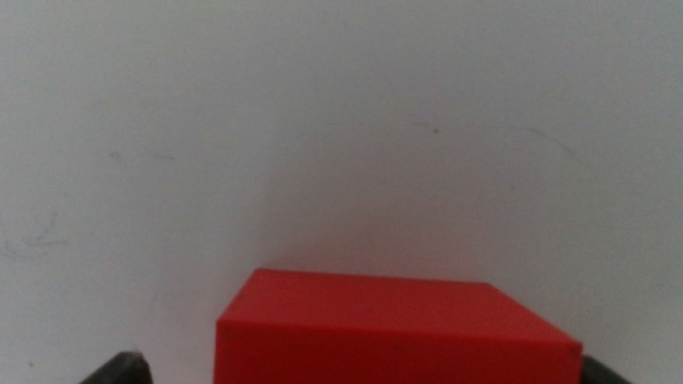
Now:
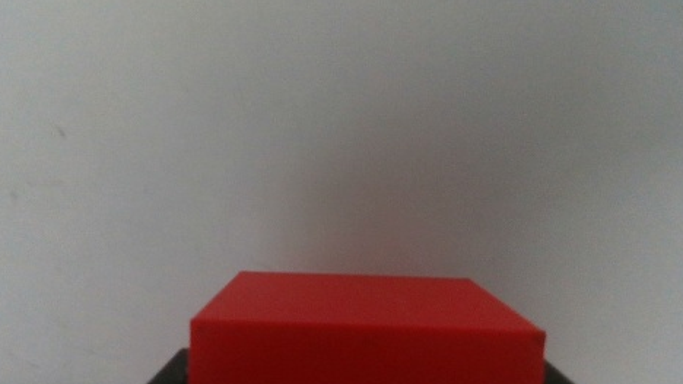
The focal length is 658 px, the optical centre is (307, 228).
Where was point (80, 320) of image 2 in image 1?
out of view
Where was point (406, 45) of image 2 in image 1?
out of view
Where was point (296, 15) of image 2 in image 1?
out of view
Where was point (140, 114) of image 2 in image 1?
out of view
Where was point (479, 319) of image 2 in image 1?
on the gripper
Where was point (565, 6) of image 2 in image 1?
out of view
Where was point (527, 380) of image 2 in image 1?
on the gripper
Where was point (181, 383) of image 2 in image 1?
on the gripper
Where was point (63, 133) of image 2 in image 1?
out of view
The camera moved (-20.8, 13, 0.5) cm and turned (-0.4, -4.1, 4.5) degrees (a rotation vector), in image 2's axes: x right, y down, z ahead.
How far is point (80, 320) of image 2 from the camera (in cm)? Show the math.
Match in image 1: out of view, so can't triangulate
Depth ≈ 15.8 cm
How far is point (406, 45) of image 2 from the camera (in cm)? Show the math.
Match in image 1: out of view, so can't triangulate
Depth ≈ 15.0 cm
